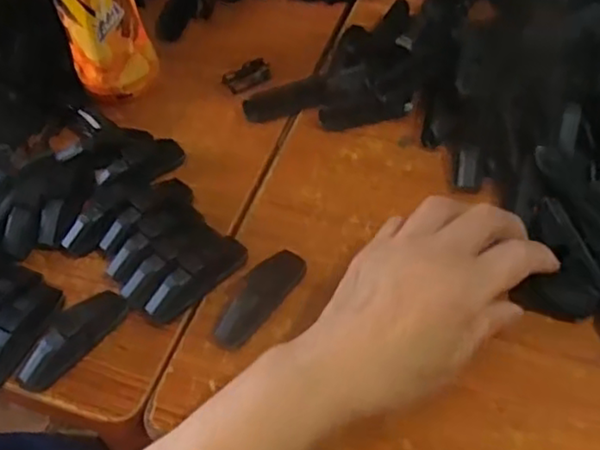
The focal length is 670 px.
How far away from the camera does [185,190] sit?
1.585 ft

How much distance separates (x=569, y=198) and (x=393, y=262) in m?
0.147

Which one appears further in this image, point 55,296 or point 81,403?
point 55,296

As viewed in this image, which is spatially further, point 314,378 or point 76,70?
point 76,70

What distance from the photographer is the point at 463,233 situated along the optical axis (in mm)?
368

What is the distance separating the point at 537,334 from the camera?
1.285 ft

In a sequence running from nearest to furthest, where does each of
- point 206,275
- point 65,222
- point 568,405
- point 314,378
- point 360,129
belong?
point 314,378, point 568,405, point 206,275, point 65,222, point 360,129

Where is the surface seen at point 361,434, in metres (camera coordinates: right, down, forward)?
(0.034, 0.114, 0.365)

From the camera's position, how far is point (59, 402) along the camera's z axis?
389mm

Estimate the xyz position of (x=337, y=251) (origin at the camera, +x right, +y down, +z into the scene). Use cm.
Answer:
(2.5, 1.7, 44.1)

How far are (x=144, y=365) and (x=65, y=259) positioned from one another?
111mm

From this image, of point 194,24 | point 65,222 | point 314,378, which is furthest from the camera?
point 194,24

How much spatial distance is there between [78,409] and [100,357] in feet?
0.111

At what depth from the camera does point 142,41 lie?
547mm

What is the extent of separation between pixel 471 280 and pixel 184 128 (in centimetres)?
27.6

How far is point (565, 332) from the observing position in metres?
0.394

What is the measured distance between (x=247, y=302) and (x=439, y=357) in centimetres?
11.9

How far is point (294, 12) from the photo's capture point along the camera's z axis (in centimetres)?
62.7

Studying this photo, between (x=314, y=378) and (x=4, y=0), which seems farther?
(x=4, y=0)

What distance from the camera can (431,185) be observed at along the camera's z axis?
0.475m

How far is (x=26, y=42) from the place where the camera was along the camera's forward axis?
562mm

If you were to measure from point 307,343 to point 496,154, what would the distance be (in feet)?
0.687

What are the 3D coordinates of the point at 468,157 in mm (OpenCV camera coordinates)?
(117, -47, 468)
